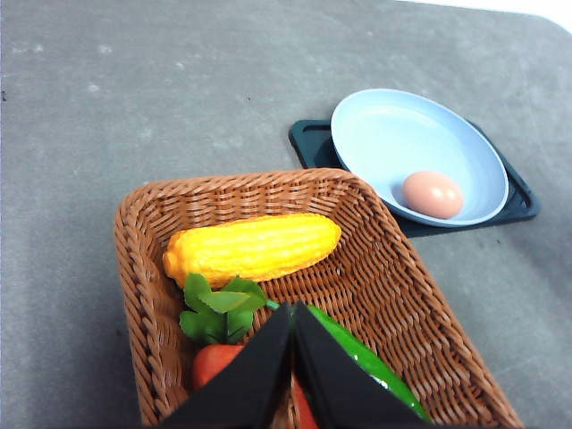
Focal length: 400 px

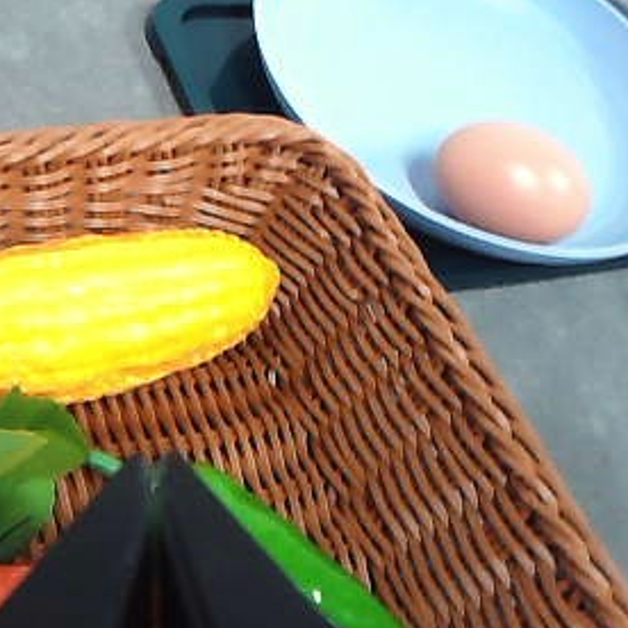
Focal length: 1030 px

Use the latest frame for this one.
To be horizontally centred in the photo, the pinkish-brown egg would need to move left.
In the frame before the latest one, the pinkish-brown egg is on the right.
